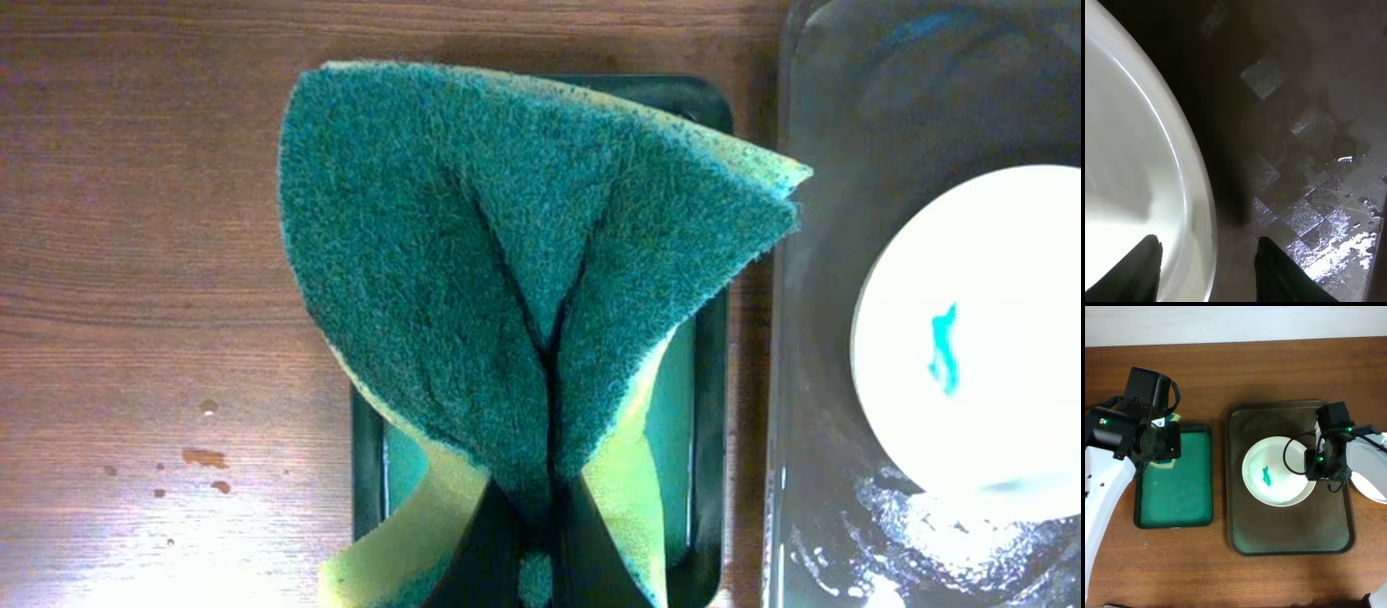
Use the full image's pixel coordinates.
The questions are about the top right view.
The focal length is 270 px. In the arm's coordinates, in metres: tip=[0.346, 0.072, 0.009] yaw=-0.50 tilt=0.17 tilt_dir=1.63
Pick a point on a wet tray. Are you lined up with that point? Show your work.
Wet tray: at (1308, 168)
Going straight down, the gripper lands at: (1209, 226)
Offset right in the image ≈ 0.037 m
Offset up in the image ≈ 0.026 m
Image right, in the arm's axes = (cos(yaw), sin(yaw)) = (cos(-0.50), sin(-0.50)) = (0.878, -0.479)
Image up, in the arm's axes = (-sin(yaw), cos(yaw)) = (0.479, 0.878)
Move = offset right × image right + offset up × image up = 0.037 × (0.878, -0.479) + 0.026 × (0.479, 0.878) = (0.045, 0.005) m
New position = tip + move = (0.346, 0.072) + (0.045, 0.005) = (0.391, 0.077) m
Distance to move = √(0.045² + 0.005²) = 0.045 m
Lined up (within 0.02 m)? 0.045 ≥ 0.02, so no
